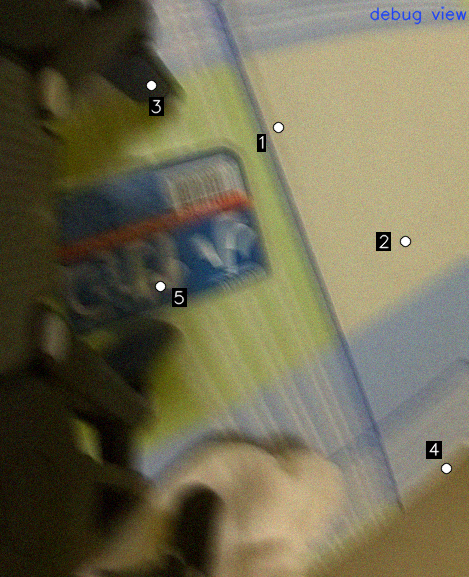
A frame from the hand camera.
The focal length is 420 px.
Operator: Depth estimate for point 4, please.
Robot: 0.734 m
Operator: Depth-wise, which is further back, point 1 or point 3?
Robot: Point 1
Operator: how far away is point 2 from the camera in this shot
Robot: 0.215 m
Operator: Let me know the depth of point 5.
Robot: 0.142 m
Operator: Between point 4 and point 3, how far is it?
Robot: 0.891 m
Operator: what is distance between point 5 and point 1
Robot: 0.092 m
